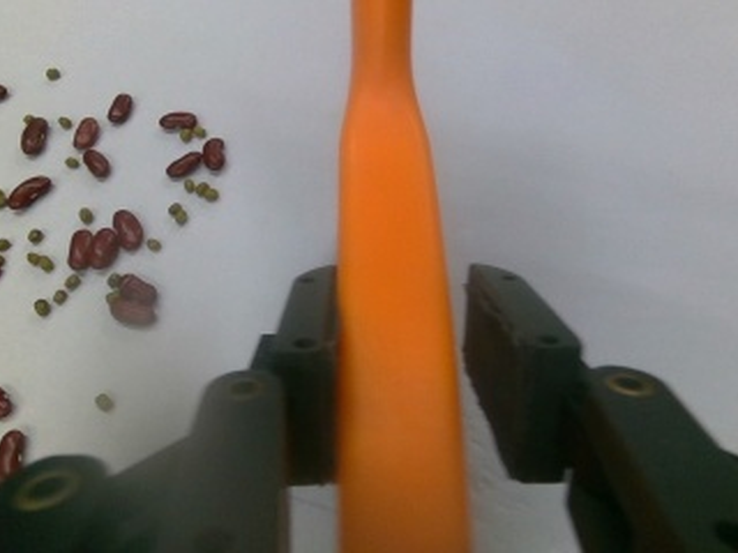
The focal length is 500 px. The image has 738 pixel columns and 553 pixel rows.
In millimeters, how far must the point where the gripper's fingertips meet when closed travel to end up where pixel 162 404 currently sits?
89

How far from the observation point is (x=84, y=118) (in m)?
0.201

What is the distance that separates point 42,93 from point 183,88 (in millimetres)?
61

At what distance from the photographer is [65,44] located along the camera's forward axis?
225 mm

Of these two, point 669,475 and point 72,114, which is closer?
point 669,475

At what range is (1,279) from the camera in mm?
173

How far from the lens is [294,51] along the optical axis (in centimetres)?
22.3

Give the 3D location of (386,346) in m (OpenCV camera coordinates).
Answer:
(0.003, 0.012, 0.083)

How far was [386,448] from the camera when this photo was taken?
7.6cm

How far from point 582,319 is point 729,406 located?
49mm

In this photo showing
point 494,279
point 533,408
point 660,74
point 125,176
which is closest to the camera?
point 533,408

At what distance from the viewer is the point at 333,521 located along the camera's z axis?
133 millimetres

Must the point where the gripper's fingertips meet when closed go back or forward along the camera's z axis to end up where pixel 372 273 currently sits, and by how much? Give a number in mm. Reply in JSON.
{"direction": "back", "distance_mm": 26}

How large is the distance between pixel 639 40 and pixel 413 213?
0.658 feet

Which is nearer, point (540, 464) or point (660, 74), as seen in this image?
point (540, 464)

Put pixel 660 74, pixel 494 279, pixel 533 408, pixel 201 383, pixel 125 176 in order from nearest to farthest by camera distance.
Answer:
pixel 533 408 → pixel 494 279 → pixel 201 383 → pixel 125 176 → pixel 660 74

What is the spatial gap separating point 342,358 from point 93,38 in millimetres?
226

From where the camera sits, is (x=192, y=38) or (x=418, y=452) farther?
(x=192, y=38)

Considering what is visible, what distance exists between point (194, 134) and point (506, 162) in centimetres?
12.5

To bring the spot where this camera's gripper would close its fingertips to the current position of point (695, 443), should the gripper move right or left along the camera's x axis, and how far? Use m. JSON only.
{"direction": "right", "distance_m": 0.031}

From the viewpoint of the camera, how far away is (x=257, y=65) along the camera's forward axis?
0.219 metres

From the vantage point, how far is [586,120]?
0.206 meters

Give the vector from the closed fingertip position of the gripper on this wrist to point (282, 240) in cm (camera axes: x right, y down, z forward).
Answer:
(-3.8, -1.9, 6.8)

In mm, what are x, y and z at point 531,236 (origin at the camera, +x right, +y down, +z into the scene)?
(59, -15, 182)

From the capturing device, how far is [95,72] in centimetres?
21.7

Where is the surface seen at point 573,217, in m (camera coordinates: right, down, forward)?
(0.075, -0.022, 0.185)

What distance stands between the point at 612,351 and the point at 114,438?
0.158m
